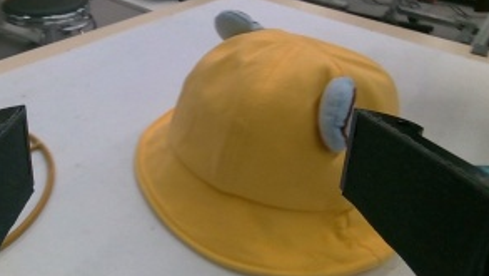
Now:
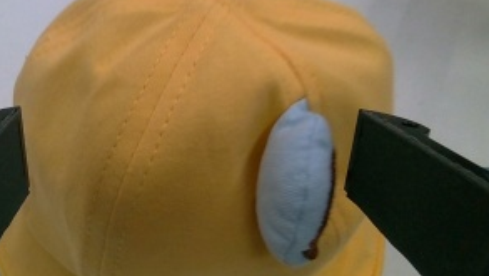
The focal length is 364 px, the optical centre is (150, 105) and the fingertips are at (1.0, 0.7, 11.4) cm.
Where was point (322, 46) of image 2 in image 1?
[352, 66]
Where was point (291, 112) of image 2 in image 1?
[335, 79]
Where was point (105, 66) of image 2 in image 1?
[248, 57]
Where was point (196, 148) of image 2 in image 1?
[291, 92]
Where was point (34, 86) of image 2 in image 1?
[205, 70]
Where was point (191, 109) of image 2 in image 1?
[289, 73]
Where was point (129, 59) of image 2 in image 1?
[260, 55]
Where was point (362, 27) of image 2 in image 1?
[373, 65]
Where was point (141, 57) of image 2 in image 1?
[265, 54]
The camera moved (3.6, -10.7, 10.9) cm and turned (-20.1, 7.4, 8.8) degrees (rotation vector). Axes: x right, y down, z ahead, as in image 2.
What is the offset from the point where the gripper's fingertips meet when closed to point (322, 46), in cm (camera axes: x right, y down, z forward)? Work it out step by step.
In image 1: (352, 66)
Lens distortion: small
Without the rotation = (352, 66) rotated by (20.1, -7.4, -8.8) degrees = (295, -97)
Disparity in y = -97 − 46 = -143 px
Pixels from centre = -97 − 105 = -202 px
Depth = (focal length × move down − pixels from centre × move ahead) / disparity = (364 × (-10.7) − (-202) × 10.9) / (-143) = (-3894.8 − (-2201.8)) / (-143) = -1693 / (-143) = 11.8 cm
Right of the camera = (x − centre x) × depth / focal length = (322 − 150) × 11.8 / 364 = 5.6 cm
Down from the camera = (y − centre y) × depth / focal length = (46 − 105) × 11.8 / 364 = -1.9 cm
Offset = (right, down, depth) − fingertips = (5.6, -1.9, 11.8) − (1.0, 0.7, 11.4) = (4.6, -2.6, 0.4) cm
Between the fingers? no
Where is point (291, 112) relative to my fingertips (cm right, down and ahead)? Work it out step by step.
In image 1: (335, 79)
Lens distortion: small
Without the rotation = (335, 79) rotated by (20.1, -7.4, -8.8) degrees = (278, -80)
Disparity in y = -80 − 112 = -192 px
Pixels from centre = -80 − 105 = -185 px
Depth = (focal length × move down − pixels from centre × move ahead) / disparity = (364 × (-10.7) − (-185) × 10.9) / (-192) = (-3894.8 − (-2016.5)) / (-192) = -1878.3 / (-192) = 9.8 cm
Right of the camera = (x − centre x) × depth / focal length = (291 − 150) × 9.8 / 364 = 3.8 cm
Down from the camera = (y − centre y) × depth / focal length = (112 − 105) × 9.8 / 364 = 0.2 cm
Offset = (right, down, depth) − fingertips = (3.8, 0.2, 9.8) − (1.0, 0.7, 11.4) = (2.8, -0.5, -1.6) cm
Between the fingers? maybe
